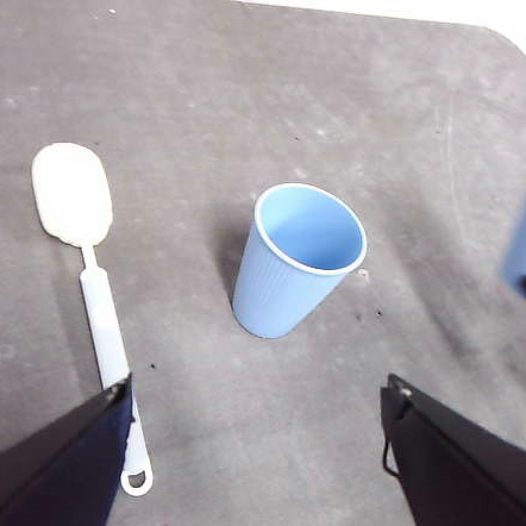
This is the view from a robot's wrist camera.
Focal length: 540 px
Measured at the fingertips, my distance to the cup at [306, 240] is 32.7 cm.
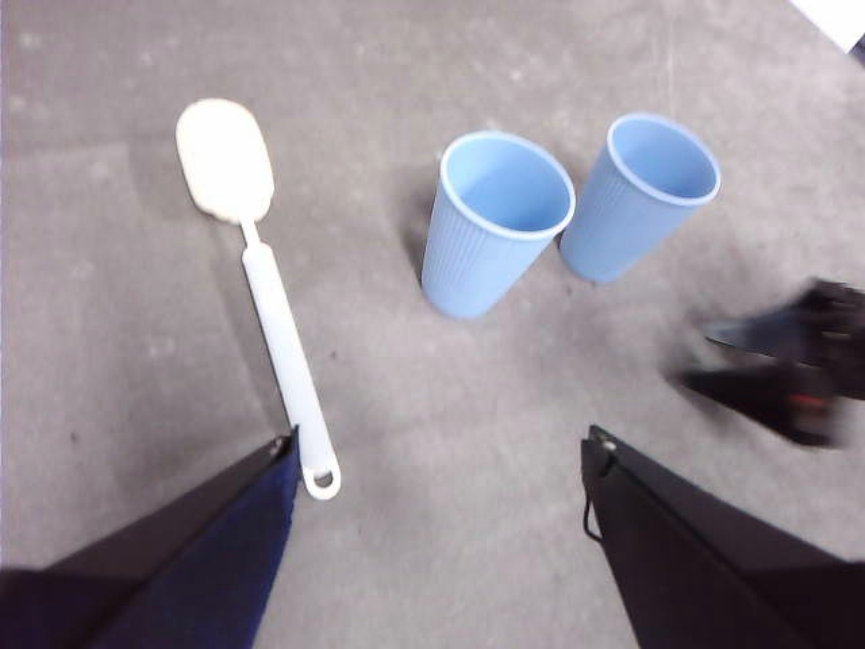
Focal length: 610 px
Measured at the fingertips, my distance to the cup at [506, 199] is 32.4 cm.
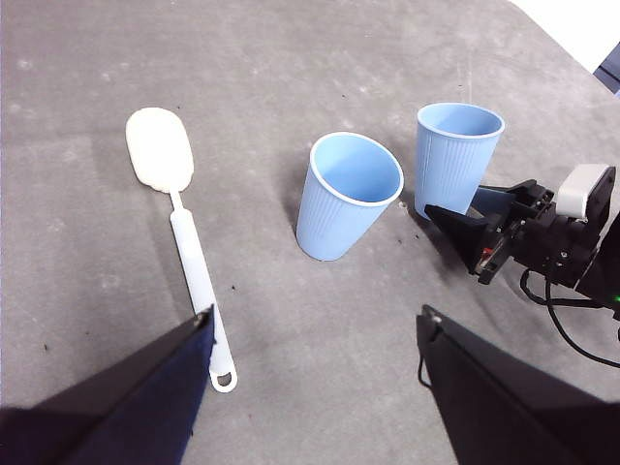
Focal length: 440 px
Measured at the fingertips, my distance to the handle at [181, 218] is 30.6 cm.
